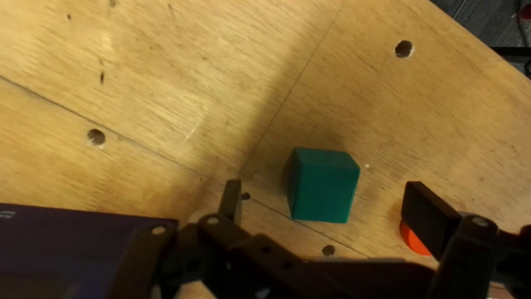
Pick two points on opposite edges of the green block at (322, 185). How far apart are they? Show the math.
True span: about 3.9 cm
Endpoints: (319, 221), (326, 149)
Apparent span = sqrt((326 - 319)^2 + (221 - 149)^2) = 72 px
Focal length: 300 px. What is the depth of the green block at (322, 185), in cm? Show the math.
Distance from the camera = focal length * true span / apparent span = 300 * 3.9 / 72 = 16.2 cm
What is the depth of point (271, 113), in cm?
16.8
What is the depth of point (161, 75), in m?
0.158
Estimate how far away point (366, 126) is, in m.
0.174
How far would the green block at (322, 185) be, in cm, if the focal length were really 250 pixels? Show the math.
Distance from the camera = focal length * true span / apparent span = 250 * 3.9 / 72 = 13.5 cm
